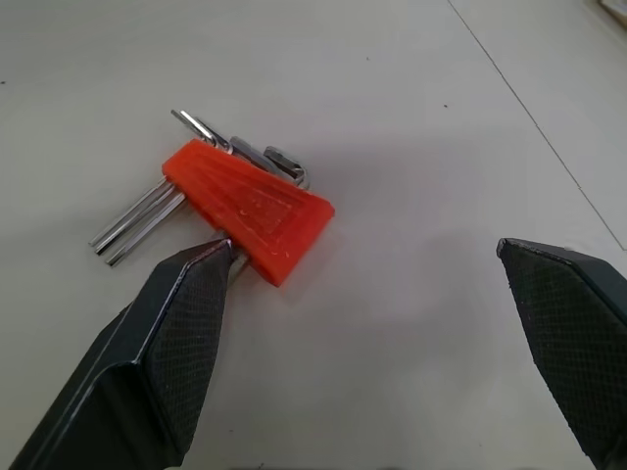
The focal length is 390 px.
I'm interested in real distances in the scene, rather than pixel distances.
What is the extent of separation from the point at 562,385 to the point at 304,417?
57 millimetres

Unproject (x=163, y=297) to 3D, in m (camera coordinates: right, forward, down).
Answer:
(-0.026, 0.067, 0.011)

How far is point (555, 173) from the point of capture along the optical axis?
0.175 meters

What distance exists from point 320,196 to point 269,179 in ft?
0.067

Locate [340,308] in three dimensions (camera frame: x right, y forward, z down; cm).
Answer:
(0.9, 11.7, 2.2)

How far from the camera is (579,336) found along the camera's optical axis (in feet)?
0.235

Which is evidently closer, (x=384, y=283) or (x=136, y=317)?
(x=136, y=317)

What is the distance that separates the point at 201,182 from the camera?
4.77 inches

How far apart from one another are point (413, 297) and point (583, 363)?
0.056 metres

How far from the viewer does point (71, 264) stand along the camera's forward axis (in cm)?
11.3

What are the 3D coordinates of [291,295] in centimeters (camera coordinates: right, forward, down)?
(-0.6, 11.7, 1.8)

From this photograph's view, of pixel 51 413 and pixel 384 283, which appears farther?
pixel 384 283

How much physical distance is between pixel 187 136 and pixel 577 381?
0.447 feet

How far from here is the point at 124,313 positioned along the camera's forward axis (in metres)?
0.067

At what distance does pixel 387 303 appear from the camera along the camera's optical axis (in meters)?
0.121

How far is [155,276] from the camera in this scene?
0.246 ft

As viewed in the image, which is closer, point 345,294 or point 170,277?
point 170,277

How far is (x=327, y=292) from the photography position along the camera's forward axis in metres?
0.120

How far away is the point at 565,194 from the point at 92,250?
0.187m

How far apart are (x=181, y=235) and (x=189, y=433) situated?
69 mm

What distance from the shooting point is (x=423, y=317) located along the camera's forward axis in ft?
0.390
